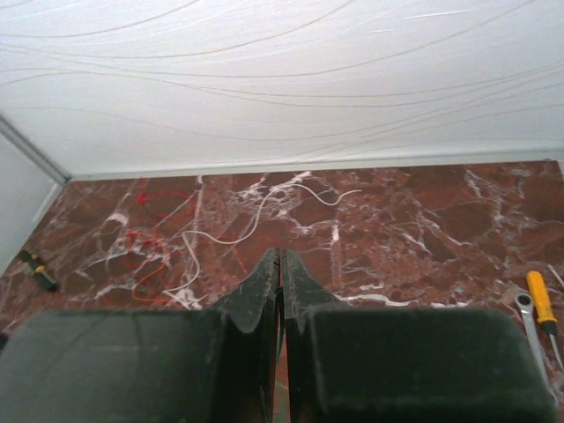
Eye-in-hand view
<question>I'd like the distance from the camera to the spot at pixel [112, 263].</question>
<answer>It's about 697 millimetres away.</answer>
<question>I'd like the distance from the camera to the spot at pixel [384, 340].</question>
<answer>It's about 32 millimetres away.</answer>
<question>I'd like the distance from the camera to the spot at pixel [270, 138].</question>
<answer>It's about 705 millimetres away.</answer>
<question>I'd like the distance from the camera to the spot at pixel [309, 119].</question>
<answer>It's about 648 millimetres away.</answer>
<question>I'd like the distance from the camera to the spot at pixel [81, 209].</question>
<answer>It's about 828 millimetres away.</answer>
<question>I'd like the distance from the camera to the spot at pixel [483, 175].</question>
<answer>It's about 601 millimetres away.</answer>
